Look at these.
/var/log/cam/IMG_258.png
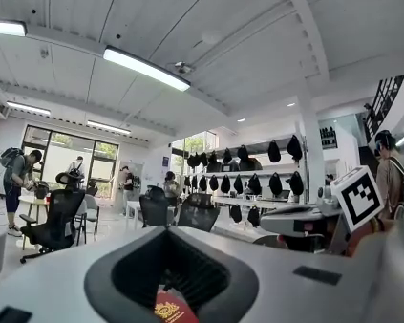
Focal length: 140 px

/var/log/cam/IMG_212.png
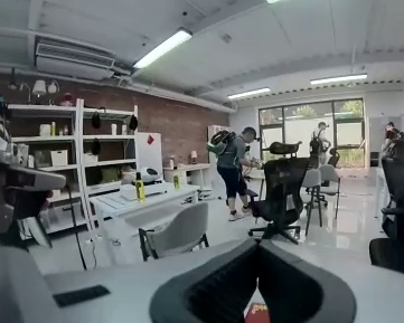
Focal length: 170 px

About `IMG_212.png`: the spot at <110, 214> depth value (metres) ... 1.1
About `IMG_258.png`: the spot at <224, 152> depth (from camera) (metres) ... 2.5
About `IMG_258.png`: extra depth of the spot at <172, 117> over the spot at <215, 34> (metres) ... 2.4
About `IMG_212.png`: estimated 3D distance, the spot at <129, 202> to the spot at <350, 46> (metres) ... 3.7
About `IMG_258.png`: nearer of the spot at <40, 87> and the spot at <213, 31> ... spot at <213, 31>
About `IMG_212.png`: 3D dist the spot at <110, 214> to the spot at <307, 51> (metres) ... 3.5
